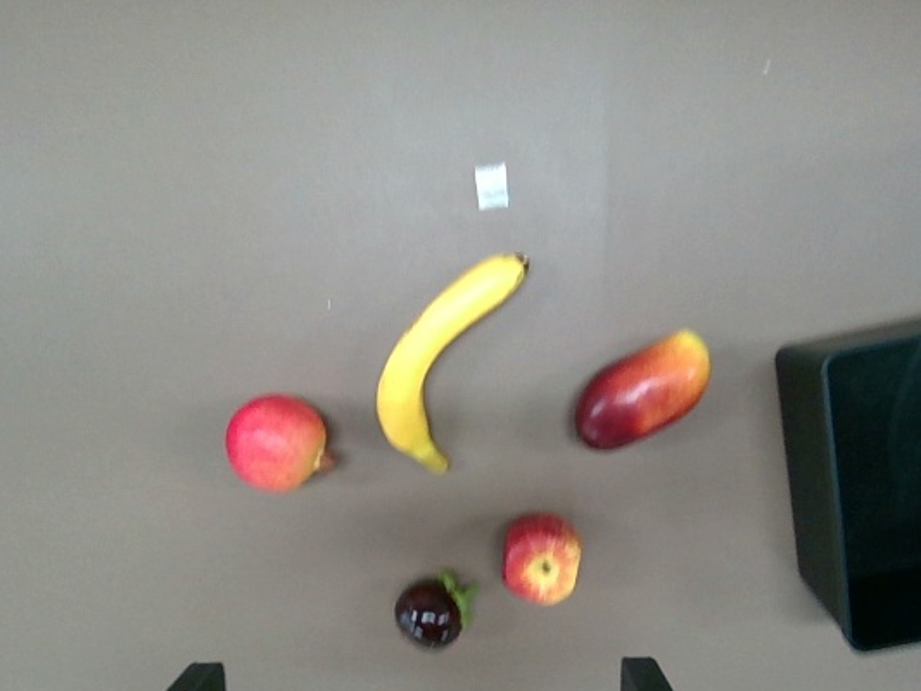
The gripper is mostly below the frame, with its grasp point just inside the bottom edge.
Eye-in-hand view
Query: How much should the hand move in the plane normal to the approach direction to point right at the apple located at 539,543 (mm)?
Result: right by 65mm / down by 66mm
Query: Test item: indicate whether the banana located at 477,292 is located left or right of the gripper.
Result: right
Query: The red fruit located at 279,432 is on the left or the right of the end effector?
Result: left
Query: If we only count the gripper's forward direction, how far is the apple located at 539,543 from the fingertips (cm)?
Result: 36.4cm
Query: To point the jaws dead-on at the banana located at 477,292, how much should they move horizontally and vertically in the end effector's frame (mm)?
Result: right by 15mm / up by 130mm
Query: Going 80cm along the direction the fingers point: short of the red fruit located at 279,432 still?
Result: no
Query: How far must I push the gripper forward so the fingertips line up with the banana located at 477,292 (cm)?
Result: 36.3cm
